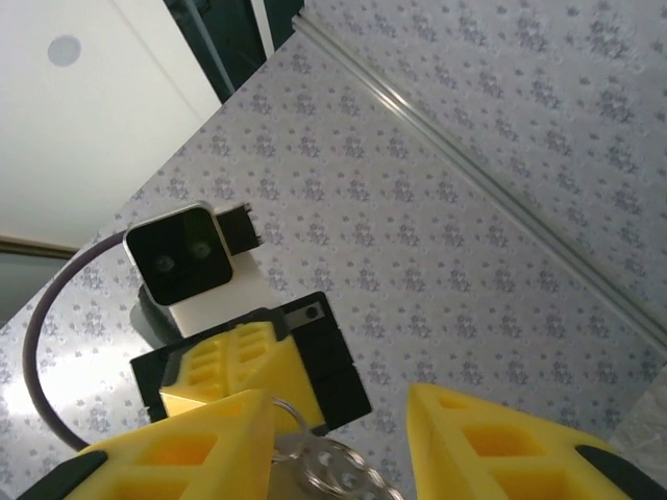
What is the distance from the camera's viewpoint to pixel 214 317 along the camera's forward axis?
0.719ft

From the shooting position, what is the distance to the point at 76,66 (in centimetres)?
181.2

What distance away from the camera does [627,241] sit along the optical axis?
2.129 ft

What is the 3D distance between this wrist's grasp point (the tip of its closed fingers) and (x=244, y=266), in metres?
0.132

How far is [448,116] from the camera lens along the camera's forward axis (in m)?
0.739

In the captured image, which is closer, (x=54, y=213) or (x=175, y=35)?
(x=175, y=35)

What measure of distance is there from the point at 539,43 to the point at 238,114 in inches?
21.46

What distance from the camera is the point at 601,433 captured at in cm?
75.6

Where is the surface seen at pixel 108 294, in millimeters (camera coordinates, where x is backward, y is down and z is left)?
(-762, 83, 426)

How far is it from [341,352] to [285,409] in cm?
7.9

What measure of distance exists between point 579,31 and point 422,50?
26.0 centimetres

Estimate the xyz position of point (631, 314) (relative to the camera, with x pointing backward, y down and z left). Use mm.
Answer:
(-764, 121, -562)

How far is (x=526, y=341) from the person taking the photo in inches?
30.32

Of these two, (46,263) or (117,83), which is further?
(46,263)

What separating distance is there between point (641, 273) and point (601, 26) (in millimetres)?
463

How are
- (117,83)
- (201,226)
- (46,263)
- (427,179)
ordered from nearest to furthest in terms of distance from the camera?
1. (201,226)
2. (427,179)
3. (117,83)
4. (46,263)

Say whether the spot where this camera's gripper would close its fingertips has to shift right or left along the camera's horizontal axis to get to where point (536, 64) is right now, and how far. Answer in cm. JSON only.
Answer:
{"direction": "right", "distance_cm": 25.1}

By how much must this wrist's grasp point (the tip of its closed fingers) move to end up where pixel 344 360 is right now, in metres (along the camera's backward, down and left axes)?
(-0.118, 0.022, -0.004)

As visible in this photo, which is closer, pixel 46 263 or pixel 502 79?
pixel 502 79

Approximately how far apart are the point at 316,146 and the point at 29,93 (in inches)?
64.62

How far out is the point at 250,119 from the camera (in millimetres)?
806

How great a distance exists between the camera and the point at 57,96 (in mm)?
1844

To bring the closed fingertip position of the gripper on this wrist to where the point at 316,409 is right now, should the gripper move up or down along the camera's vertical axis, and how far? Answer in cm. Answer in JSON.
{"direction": "down", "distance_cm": 2.3}

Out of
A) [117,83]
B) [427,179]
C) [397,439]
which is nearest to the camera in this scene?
[397,439]

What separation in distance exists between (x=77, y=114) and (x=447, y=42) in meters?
2.044

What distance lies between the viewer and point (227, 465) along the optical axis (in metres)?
0.061

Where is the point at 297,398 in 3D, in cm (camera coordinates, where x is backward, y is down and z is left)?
(-14.3, 5.2, 1.3)
